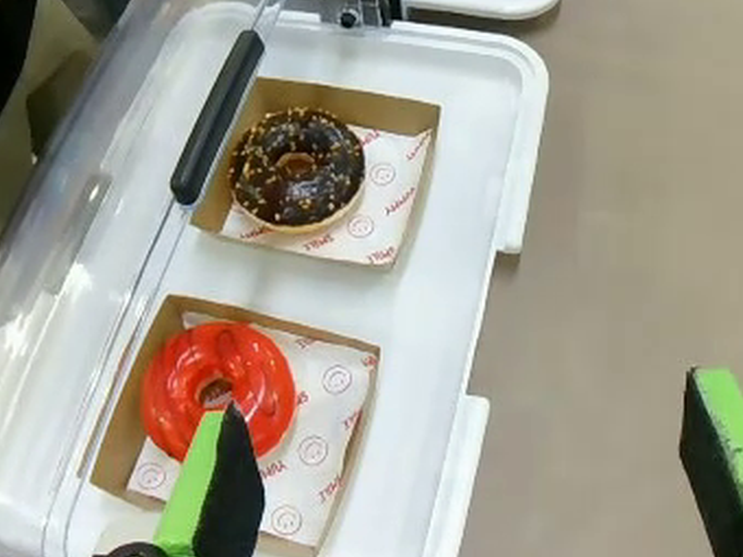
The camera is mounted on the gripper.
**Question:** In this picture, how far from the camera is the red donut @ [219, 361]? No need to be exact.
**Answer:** Roughly 45 cm.

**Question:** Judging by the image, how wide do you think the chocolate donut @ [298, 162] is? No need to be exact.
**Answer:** I'd put it at 9 cm.

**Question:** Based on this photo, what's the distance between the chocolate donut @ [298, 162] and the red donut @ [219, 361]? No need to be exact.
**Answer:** About 15 cm apart.

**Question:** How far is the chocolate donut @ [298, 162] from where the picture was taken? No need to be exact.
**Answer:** Maybe 54 cm.

